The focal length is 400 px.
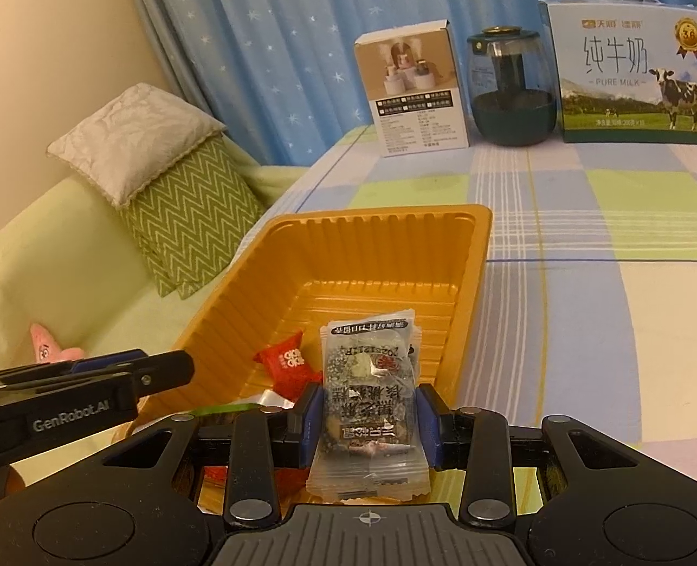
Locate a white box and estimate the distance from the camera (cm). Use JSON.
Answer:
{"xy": [419, 95], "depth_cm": 52.2}

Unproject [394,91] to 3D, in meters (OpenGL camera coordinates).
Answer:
(0.063, 0.272, -0.529)

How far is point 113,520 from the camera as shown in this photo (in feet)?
0.156

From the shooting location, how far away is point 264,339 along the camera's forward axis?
1.163 feet

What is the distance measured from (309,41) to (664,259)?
3.346 ft

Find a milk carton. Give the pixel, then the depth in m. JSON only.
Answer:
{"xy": [641, 73], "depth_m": 0.377}

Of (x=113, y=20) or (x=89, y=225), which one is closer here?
(x=89, y=225)

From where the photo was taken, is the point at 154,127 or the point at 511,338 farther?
the point at 154,127

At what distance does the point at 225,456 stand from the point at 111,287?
126.0cm

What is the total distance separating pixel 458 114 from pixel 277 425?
0.538 metres

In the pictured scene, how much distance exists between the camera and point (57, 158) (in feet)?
3.400

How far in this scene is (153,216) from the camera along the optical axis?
1.049 m

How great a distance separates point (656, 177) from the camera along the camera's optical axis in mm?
369

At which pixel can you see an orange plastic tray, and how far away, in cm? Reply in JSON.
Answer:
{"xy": [370, 216], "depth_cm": 34.9}

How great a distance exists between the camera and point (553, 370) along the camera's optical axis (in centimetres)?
25.0

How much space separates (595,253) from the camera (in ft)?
1.037

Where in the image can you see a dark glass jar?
(511, 89)

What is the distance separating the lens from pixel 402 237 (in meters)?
0.344

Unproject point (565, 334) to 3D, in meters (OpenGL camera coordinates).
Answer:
(0.160, -0.037, -0.268)

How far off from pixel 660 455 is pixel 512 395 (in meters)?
0.110
